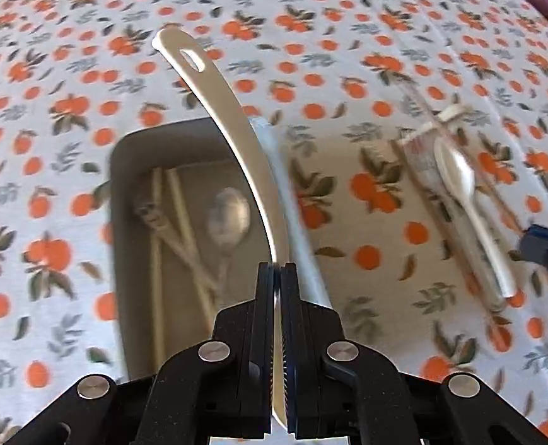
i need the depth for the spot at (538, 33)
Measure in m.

0.483 m

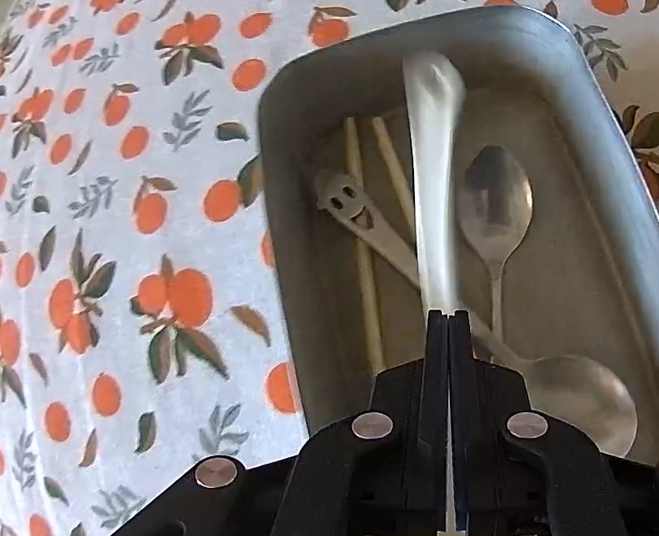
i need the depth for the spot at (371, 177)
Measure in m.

0.214 m

